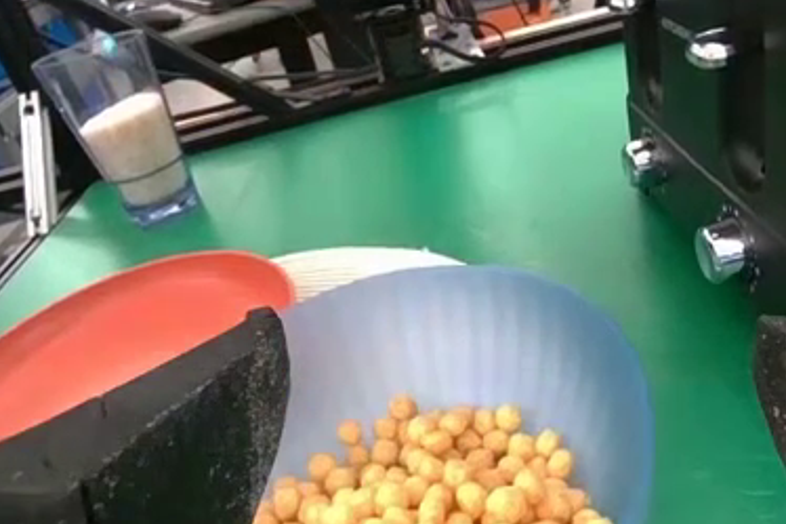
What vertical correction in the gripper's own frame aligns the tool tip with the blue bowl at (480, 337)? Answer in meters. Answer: Move 0.082 m down.
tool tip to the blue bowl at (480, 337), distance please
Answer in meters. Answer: 0.169 m from the fingertips.
